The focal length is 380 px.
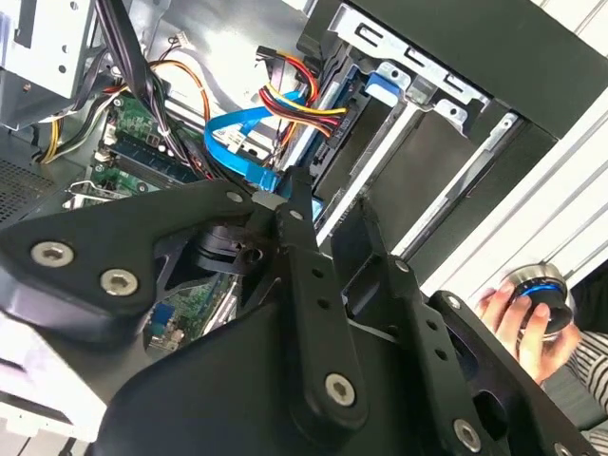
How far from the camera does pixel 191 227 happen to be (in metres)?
0.09

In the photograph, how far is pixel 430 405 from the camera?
69 millimetres

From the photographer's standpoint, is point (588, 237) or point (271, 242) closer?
point (271, 242)

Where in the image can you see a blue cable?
(227, 158)

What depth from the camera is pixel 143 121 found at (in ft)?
1.12

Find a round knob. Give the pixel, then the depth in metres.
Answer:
(541,286), 0.416 metres

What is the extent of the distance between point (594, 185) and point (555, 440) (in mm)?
397

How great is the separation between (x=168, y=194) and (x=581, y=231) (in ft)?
1.51

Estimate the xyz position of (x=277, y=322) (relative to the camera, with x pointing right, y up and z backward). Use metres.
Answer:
(-0.005, -0.020, -0.079)

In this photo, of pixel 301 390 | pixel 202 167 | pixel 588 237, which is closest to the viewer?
pixel 301 390

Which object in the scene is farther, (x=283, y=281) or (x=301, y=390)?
(x=283, y=281)

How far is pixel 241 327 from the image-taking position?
0.07m

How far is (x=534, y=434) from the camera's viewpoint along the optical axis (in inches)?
3.07

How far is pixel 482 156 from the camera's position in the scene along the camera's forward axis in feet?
0.62

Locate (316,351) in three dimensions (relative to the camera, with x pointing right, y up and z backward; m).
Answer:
(0.003, -0.022, -0.067)

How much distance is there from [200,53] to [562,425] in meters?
0.34

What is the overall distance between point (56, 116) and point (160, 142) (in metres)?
0.10

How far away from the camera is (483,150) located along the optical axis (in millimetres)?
189

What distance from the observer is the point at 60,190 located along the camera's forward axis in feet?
1.11
